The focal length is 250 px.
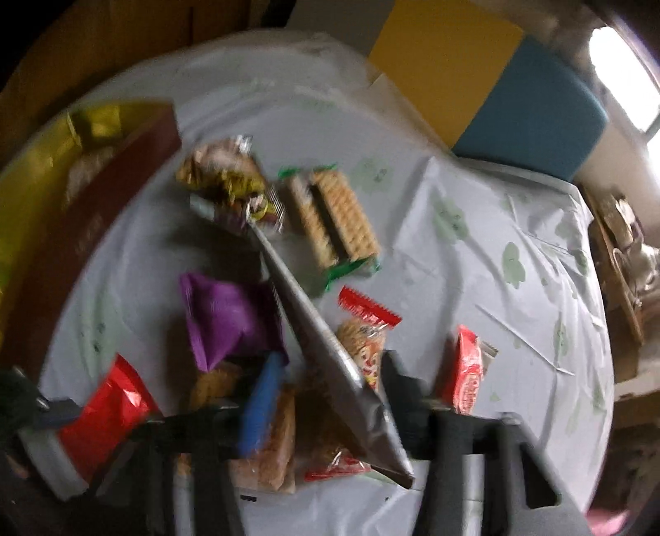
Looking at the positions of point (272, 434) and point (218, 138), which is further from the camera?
point (218, 138)

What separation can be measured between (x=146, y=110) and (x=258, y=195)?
0.175 meters

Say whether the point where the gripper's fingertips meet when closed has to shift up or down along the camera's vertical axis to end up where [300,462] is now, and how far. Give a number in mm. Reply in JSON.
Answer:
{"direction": "down", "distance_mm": 73}

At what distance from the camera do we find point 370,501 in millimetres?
128

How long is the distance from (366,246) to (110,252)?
21.3 cm

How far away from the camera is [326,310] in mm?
178

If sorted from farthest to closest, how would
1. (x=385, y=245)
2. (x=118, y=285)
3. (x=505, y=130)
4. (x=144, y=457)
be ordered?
(x=505, y=130)
(x=385, y=245)
(x=118, y=285)
(x=144, y=457)

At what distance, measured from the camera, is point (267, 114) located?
25.1 centimetres

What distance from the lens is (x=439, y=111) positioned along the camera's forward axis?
0.568 m

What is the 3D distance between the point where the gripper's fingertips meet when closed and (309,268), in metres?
0.077

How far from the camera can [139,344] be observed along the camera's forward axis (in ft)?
0.450

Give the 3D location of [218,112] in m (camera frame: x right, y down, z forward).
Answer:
(-0.138, -0.222, 0.241)

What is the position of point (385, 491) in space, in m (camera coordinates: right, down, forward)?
(0.041, 0.142, 0.133)

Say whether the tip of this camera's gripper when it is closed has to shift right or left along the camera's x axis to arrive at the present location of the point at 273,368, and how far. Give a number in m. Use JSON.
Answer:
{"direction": "left", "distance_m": 0.023}

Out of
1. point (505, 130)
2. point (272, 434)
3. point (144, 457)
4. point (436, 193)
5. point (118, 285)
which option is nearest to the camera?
point (144, 457)

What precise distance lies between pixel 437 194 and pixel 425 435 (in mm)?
255

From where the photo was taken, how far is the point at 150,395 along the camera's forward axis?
127mm

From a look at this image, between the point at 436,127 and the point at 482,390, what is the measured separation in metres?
0.751

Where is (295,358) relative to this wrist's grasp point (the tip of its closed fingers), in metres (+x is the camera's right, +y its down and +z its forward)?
(-0.021, 0.009, 0.031)

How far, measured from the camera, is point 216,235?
18.1cm

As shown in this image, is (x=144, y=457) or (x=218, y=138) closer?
(x=144, y=457)

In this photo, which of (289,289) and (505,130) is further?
(505,130)

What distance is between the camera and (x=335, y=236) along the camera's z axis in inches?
7.34

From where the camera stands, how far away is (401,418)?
0.074 meters

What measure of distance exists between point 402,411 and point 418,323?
0.401ft

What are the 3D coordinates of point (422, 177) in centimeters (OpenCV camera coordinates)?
(10.8, -12.7, 25.5)

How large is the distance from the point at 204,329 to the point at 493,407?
234 millimetres
